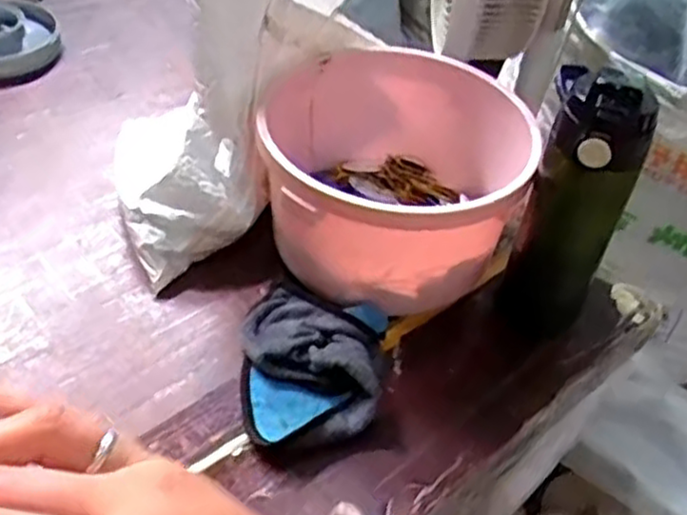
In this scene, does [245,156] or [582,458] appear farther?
[582,458]

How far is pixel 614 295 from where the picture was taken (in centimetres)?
66.1

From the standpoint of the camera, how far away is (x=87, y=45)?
2.913 ft

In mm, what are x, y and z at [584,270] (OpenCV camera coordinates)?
(196, 11, 602)

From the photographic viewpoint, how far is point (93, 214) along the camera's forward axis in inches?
26.96

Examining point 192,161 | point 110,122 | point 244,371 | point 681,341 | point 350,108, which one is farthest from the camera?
point 681,341

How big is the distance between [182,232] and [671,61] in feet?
2.200

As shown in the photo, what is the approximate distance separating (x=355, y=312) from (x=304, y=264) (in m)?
0.061

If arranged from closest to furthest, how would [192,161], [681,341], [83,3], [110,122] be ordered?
[192,161] → [110,122] → [83,3] → [681,341]

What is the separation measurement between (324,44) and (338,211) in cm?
20.7

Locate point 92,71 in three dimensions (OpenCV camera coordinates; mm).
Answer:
(-283, -210, 849)

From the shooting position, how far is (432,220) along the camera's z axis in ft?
1.705

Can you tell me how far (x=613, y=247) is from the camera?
3.516 ft

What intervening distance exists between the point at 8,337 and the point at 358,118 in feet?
1.175

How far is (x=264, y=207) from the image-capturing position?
642 millimetres

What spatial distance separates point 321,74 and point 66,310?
11.78 inches

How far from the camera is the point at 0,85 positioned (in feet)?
2.709

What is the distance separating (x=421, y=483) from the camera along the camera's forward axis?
1.681ft

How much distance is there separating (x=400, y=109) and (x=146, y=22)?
1.312 ft

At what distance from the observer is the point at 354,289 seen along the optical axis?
0.591m

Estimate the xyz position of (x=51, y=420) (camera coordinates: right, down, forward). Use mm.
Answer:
(-95, 53, 245)

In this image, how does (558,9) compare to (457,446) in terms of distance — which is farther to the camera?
(558,9)

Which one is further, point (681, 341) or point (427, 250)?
point (681, 341)
